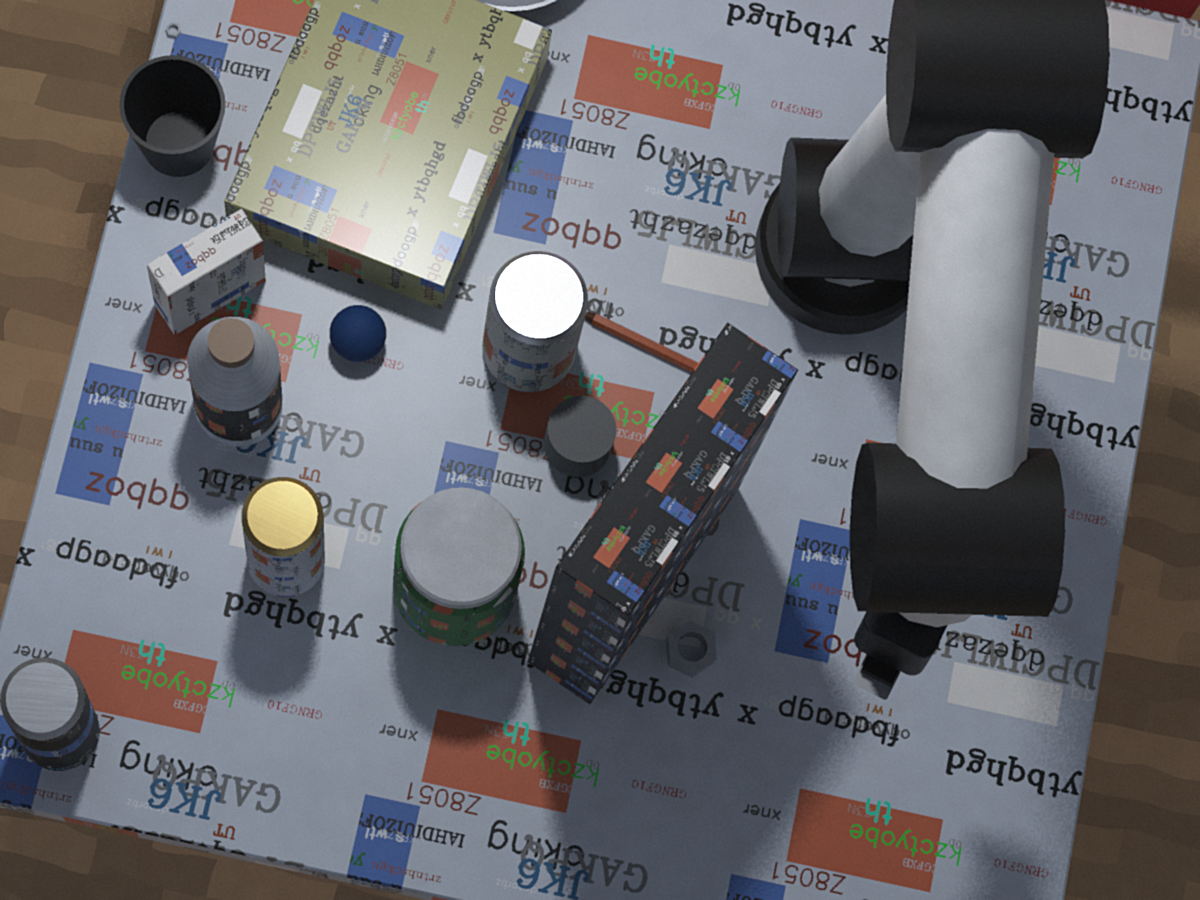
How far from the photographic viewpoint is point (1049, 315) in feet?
7.290

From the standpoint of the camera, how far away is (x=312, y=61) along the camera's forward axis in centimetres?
217.0

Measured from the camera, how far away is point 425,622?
2.070 meters

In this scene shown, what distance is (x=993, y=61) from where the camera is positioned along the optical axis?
163.7 centimetres

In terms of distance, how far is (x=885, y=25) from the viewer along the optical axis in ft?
7.446

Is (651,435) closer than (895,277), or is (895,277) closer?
(651,435)

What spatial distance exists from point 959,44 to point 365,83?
64.1 cm

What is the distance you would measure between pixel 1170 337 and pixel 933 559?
1.488 metres

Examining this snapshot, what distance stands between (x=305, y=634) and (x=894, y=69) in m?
0.648

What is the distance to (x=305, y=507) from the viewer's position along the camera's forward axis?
2005 mm

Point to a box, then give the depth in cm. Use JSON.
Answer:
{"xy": [389, 136], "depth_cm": 216.0}

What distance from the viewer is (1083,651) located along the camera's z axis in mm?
2160

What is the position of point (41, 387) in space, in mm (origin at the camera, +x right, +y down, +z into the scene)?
(-541, -61, 3006)

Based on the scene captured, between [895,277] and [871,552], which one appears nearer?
[871,552]

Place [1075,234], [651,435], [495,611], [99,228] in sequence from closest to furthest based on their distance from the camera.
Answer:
[651,435], [495,611], [1075,234], [99,228]

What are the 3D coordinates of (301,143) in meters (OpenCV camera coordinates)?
(-0.207, -0.213, 2.154)

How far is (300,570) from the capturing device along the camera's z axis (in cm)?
205.1

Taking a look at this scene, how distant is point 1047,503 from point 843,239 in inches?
16.90
